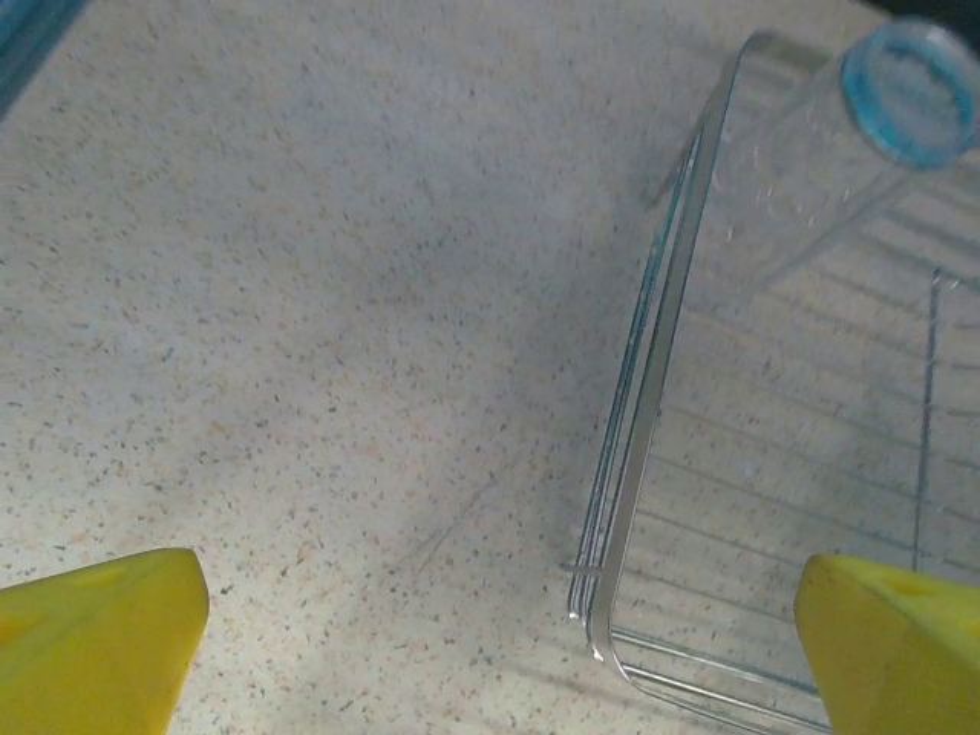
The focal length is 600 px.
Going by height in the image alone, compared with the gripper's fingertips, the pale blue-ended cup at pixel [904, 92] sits higher.
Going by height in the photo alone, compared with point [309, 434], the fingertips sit lower.
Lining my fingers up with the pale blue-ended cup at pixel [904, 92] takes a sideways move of 16cm to the right.
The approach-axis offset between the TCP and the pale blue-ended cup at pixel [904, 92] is 19cm.
